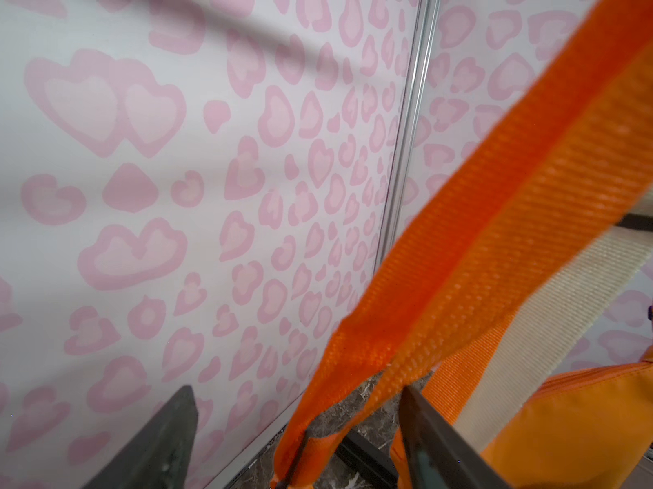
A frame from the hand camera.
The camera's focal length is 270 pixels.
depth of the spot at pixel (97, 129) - 21 cm
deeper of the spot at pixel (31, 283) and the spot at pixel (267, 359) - the spot at pixel (267, 359)
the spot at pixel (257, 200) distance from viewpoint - 38 cm
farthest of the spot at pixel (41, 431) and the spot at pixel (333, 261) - the spot at pixel (333, 261)
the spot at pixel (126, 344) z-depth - 27 cm
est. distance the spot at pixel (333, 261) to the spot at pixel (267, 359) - 22 cm
